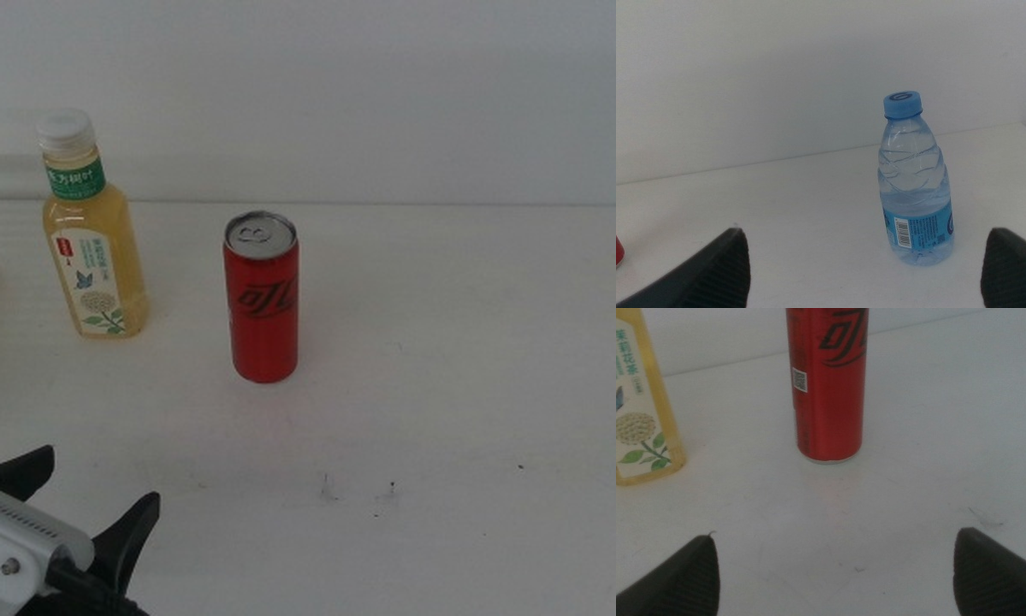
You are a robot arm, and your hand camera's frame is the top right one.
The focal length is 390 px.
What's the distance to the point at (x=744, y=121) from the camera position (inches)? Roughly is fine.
26 in
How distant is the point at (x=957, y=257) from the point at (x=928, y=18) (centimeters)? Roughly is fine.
34 cm
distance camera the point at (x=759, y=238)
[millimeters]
465 mm
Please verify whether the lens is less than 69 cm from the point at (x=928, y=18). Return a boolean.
true
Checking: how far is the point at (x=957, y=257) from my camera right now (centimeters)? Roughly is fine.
37 cm
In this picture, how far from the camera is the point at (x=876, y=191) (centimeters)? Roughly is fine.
51 cm
